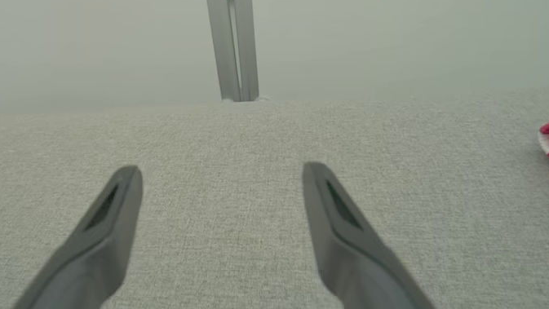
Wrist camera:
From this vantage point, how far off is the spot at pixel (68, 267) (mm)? 73 mm
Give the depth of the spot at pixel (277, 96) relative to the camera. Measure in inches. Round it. 31 in
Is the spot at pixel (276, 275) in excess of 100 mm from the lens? yes
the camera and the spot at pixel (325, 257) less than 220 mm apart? yes
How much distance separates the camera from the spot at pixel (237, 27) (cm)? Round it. 71 cm
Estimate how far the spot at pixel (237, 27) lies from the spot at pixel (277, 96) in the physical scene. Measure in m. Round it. 0.15 m
